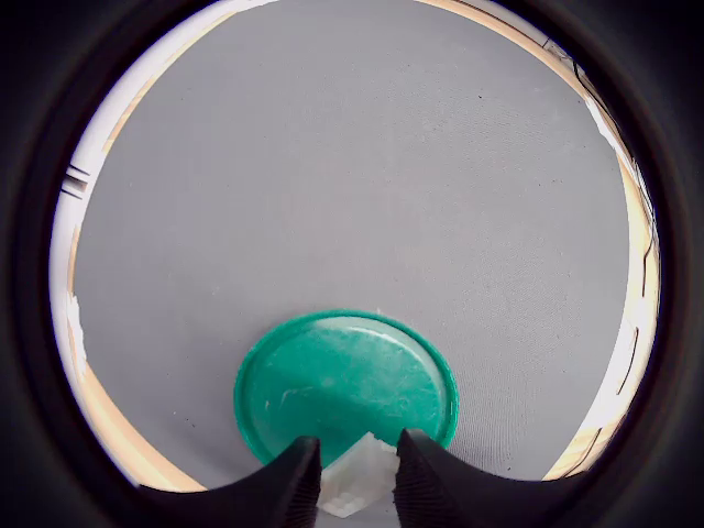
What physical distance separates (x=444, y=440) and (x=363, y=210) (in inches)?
3.81

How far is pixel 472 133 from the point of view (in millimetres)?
114

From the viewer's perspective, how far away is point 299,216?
11.2 cm

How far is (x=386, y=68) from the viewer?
4.59 inches

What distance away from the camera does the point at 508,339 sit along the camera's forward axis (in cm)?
10.8

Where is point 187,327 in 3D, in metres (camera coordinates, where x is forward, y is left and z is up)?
(0.109, 0.070, -0.023)

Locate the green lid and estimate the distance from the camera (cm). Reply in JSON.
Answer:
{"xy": [345, 385], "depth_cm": 10.4}

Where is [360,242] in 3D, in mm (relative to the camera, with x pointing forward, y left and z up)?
(111, -2, 11)

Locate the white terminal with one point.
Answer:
(358, 475)

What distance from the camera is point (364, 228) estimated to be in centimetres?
11.1

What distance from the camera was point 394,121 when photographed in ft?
0.375

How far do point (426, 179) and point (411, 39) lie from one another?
0.104 metres

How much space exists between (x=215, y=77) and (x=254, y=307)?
0.136 m

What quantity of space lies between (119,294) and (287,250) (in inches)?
4.11

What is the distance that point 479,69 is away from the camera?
4.62 inches

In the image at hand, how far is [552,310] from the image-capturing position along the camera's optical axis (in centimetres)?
10.8
